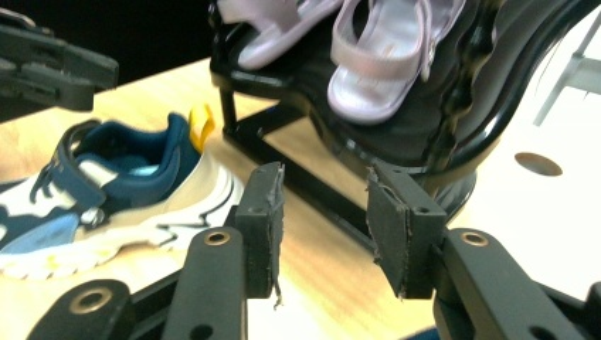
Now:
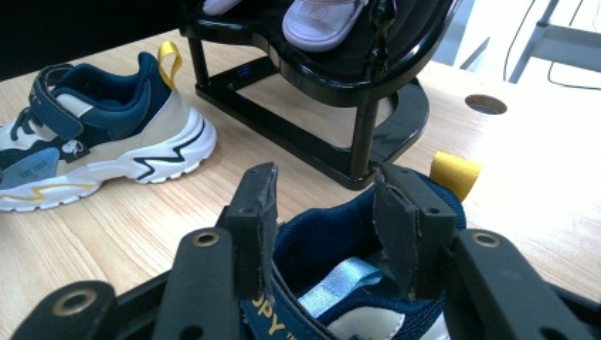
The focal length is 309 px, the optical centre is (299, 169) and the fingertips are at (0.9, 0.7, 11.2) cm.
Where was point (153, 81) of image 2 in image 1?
[182, 148]
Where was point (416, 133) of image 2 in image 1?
[464, 201]
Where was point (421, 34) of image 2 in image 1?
[492, 114]
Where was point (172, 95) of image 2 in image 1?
[201, 160]
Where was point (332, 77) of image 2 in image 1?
[384, 157]
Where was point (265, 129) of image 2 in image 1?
[297, 186]
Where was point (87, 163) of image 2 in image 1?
[106, 229]
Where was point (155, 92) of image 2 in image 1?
[184, 159]
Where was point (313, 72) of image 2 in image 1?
[361, 149]
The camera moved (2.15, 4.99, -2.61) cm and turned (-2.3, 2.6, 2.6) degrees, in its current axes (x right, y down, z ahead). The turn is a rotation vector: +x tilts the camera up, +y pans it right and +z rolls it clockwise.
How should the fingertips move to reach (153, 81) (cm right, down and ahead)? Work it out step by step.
Same point in image 1: (182, 148)
Lens distortion: small
With the camera's turn undone = (182, 148) rotated by (2.3, -2.6, -2.6) degrees = (164, 141)
Disparity in y = 141 - 81 = 60 px
Pixels from centre = 141 - 169 = -28 px
Depth = (focal length * move down - pixels from centre * move ahead) / disparity = (309 * 4.99 - (-28) * (-2.61)) / 60 = (1541.91 - 73.08) / 60 = 1468.83 / 60 = 24.5 cm
Right of the camera = (x - centre x) * depth / focal length = (153 - 299) * 24.5 / 309 = -11.6 cm
Down from the camera = (y - centre y) * depth / focal length = (81 - 169) * 24.5 / 309 = -7.0 cm
Offset = (right, down, depth) - fingertips = (-11.6, -7.0, 24.5) - (0.9, 0.7, 11.2) = (-12.5, -7.7, 13.3) cm
Between the fingers? no
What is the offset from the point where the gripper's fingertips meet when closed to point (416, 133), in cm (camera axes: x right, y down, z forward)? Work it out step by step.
Same point in image 1: (464, 201)
Lens distortion: small
With the camera's turn undone = (464, 201) rotated by (2.3, -2.6, -2.6) degrees = (447, 181)
Disparity in y = 181 - 133 = 48 px
Pixels from centre = 181 - 169 = 12 px
Depth = (focal length * move down - pixels from centre * move ahead) / disparity = (309 * 4.99 - 12 * (-2.61)) / 48 = (1541.91 - (-31.32)) / 48 = 1573.23 / 48 = 32.8 cm
Right of the camera = (x - centre x) * depth / focal length = (416 - 299) * 32.8 / 309 = 12.4 cm
Down from the camera = (y - centre y) * depth / focal length = (133 - 169) * 32.8 / 309 = -3.8 cm
Offset = (right, down, depth) - fingertips = (12.4, -3.8, 32.8) - (0.9, 0.7, 11.2) = (11.5, -4.5, 21.6) cm
Between the fingers? no
